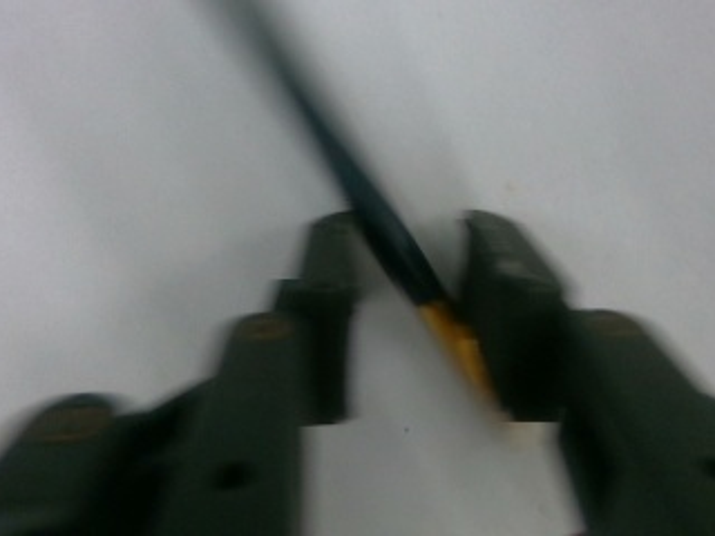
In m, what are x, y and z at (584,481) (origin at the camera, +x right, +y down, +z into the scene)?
(0.030, 0.028, 0.062)

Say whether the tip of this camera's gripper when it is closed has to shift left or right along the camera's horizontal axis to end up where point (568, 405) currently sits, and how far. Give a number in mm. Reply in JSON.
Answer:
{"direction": "right", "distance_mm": 17}

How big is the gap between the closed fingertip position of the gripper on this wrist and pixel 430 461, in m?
0.042

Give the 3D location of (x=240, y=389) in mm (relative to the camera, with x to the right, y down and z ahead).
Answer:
(-15, 15, 61)

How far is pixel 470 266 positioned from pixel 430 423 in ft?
0.156

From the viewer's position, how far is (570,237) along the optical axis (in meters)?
0.106

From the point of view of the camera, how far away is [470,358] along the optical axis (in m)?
0.094

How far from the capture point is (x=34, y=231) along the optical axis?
110mm

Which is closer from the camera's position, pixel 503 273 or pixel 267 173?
pixel 503 273

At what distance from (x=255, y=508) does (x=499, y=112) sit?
8.7cm

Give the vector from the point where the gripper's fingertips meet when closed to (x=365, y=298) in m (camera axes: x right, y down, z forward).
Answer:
(-0.011, 0.000, -0.002)

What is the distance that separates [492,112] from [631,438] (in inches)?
2.79

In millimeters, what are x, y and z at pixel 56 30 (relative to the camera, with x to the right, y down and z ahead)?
(-61, -48, 100)

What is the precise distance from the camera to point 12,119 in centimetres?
10.5

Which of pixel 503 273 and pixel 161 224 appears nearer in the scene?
pixel 503 273

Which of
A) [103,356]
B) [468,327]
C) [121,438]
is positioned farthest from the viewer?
[103,356]

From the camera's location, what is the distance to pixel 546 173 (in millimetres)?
103

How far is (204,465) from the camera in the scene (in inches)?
1.99

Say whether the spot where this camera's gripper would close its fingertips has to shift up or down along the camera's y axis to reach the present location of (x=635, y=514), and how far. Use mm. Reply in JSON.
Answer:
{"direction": "down", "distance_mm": 20}

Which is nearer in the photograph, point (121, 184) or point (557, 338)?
point (557, 338)

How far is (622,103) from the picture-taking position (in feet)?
0.326

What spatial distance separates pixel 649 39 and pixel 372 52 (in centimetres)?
5.7

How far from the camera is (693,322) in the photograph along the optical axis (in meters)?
0.109

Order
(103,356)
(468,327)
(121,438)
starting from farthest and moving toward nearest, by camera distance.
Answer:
(103,356), (468,327), (121,438)

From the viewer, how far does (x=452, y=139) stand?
10.2 cm

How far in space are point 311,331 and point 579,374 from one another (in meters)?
0.039

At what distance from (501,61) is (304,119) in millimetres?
42
